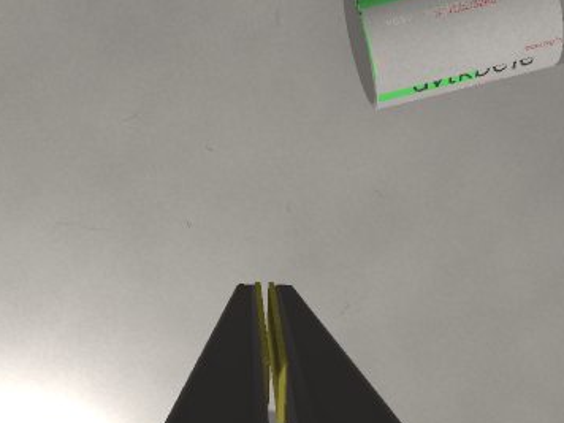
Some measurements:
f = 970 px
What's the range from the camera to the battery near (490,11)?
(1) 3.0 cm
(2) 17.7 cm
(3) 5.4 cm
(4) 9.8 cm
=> (2) 17.7 cm
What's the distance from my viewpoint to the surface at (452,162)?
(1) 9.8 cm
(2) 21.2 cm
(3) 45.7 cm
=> (2) 21.2 cm
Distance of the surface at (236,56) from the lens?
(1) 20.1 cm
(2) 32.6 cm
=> (1) 20.1 cm
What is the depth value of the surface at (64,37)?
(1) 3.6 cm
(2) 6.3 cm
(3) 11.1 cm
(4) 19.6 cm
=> (4) 19.6 cm
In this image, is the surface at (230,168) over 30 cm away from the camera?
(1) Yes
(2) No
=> (2) No
